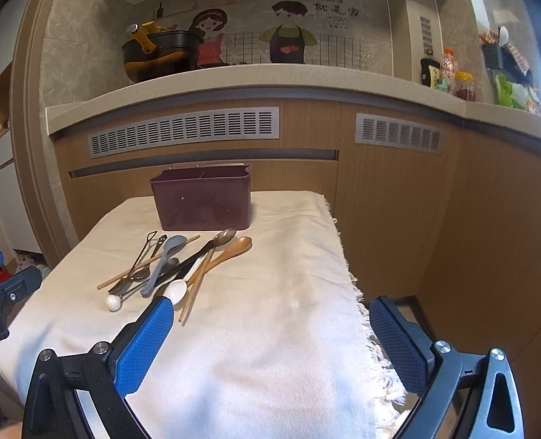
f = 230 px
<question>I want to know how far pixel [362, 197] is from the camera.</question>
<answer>about 0.603m</answer>
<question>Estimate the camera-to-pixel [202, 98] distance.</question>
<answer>about 0.500m</answer>
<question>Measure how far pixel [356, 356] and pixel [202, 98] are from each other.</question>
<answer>about 0.589m</answer>
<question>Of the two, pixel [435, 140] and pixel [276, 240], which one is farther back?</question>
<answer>pixel [435, 140]</answer>
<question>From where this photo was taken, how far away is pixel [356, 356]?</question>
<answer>about 0.191m</answer>
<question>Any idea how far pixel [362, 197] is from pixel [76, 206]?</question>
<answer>about 0.963m</answer>
